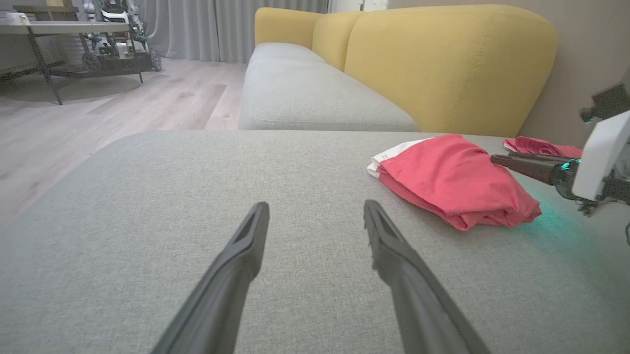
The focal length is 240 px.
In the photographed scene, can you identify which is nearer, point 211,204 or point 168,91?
point 211,204

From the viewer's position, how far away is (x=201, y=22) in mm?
3170

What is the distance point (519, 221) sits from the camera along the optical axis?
282 millimetres

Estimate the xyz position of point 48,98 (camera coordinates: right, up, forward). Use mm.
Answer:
(-1895, 638, 1597)

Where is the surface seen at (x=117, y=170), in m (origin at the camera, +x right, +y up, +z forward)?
(-0.281, 0.024, 0.333)

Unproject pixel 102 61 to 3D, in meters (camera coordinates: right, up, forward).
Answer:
(-2.006, 1.192, 2.159)

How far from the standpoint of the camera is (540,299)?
23.0 centimetres

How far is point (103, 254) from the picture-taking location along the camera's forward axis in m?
0.216

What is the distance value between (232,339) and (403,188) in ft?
0.912

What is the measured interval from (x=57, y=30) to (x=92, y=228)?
201.8 cm

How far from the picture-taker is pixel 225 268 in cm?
7.1

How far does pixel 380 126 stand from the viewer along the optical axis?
2.411 feet

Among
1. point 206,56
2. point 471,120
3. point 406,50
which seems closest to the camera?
point 471,120

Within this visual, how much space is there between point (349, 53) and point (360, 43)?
0.534 feet

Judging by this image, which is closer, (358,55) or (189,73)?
(358,55)

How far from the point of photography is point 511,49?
619 millimetres

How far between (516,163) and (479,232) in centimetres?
9.0

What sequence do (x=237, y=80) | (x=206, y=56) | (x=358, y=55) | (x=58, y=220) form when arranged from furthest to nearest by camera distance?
(x=206, y=56), (x=237, y=80), (x=358, y=55), (x=58, y=220)

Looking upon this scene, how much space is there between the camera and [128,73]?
2.196 meters

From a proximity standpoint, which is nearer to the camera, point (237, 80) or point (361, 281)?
point (361, 281)

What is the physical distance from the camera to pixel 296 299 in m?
0.203

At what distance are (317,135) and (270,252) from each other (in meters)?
0.309

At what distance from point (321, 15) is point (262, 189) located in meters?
2.870
